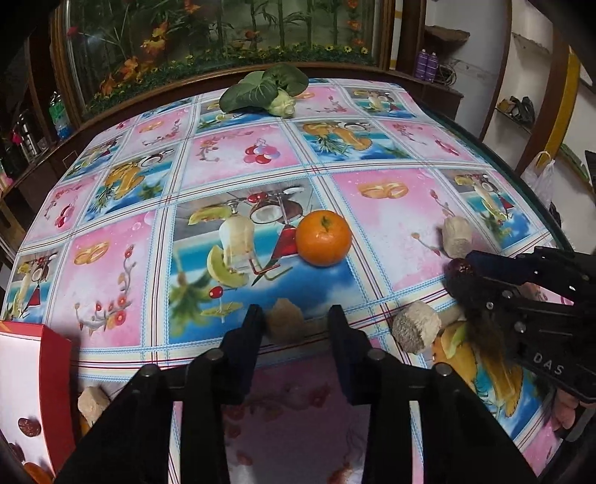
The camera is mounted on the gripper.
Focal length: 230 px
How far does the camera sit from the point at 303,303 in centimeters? The point at 303,303 appears at a camera distance of 13.4 centimeters.
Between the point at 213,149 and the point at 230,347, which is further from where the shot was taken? Out of the point at 230,347 and the point at 213,149, the one further from the camera is the point at 213,149.
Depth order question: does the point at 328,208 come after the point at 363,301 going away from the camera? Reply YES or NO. YES
